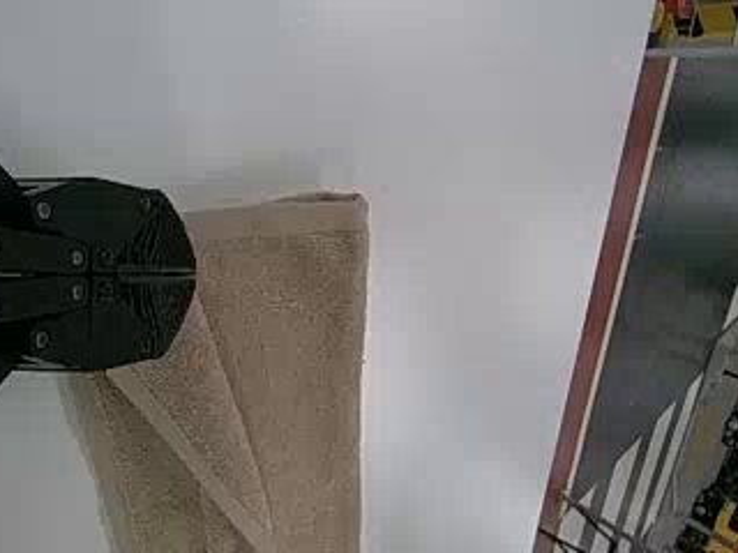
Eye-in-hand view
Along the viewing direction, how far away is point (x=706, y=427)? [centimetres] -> 682.2
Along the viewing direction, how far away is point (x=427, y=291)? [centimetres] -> 36.6
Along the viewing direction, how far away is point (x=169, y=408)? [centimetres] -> 23.6
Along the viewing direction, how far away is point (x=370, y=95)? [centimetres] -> 27.5
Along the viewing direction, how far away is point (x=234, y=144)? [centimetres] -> 23.0
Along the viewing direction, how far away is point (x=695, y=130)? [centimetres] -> 315.8
